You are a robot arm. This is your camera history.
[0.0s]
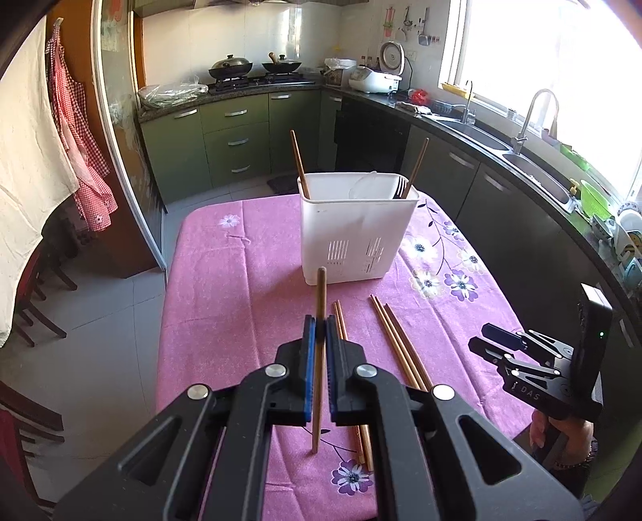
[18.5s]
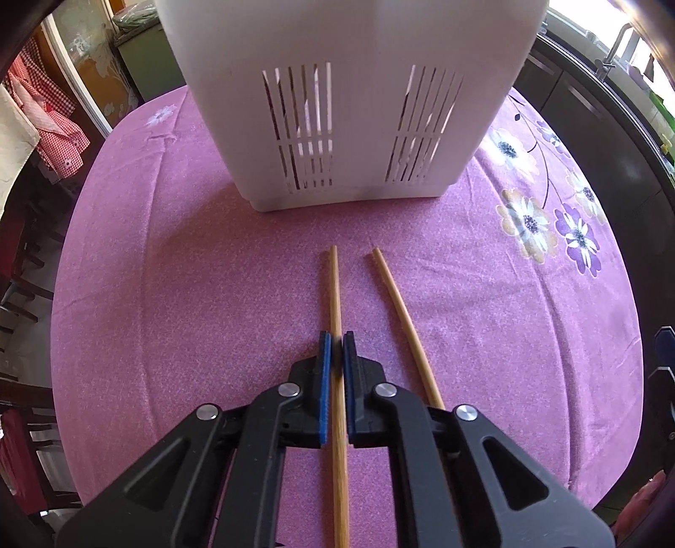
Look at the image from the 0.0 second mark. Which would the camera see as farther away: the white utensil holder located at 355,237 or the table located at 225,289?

The table.

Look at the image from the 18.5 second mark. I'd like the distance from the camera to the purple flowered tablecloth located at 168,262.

Roughly 0.146 m.

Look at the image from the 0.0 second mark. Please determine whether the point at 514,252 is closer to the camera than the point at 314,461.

Nope.

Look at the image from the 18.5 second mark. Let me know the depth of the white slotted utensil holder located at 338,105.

Roughly 0.086 m.

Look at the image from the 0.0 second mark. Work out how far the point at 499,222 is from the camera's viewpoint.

Roughly 0.758 m.

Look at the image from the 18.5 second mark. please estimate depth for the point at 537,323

Roughly 0.131 m.

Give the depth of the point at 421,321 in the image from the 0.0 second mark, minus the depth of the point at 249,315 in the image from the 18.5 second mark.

0.206 m.

